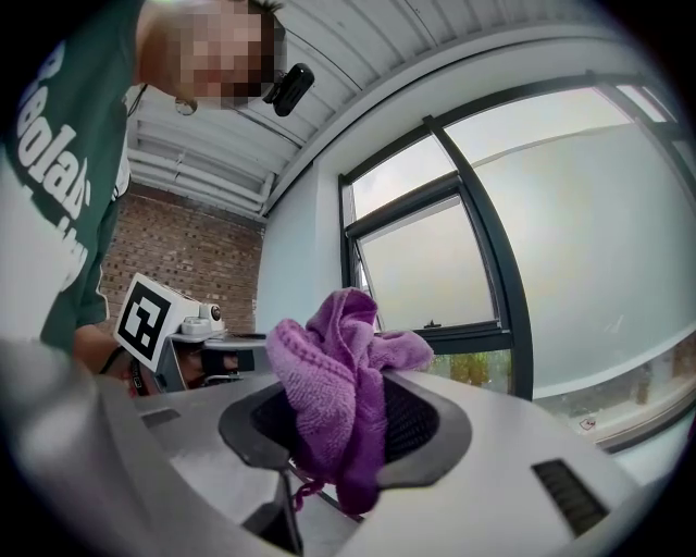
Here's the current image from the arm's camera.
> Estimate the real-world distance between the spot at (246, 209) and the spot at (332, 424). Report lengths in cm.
Roughly 209.3 centimetres
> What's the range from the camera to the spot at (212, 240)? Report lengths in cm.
Roughly 138.7 centimetres
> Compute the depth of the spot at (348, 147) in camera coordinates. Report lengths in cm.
Roughly 110.4 centimetres
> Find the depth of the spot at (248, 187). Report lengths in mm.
Roughly 1519 millimetres
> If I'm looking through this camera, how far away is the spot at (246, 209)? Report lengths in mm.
Roughly 1581 millimetres
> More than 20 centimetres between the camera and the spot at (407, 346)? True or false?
False
